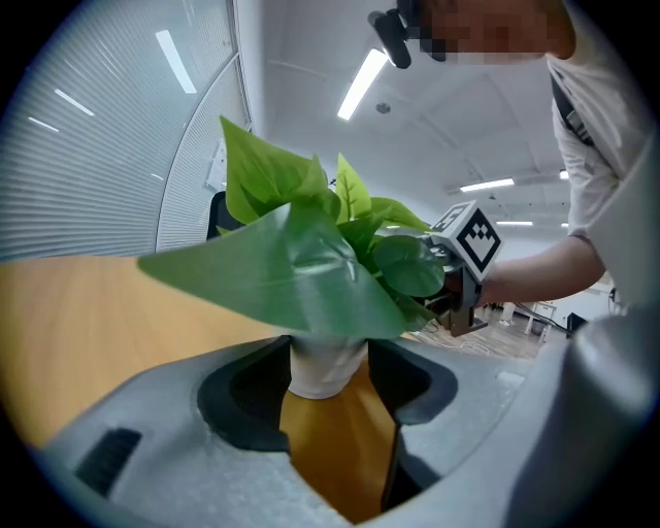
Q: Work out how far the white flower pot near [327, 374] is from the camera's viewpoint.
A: About 0.12 meters
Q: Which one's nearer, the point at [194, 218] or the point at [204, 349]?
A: The point at [204, 349]
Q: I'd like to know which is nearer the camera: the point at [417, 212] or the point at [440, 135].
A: The point at [440, 135]
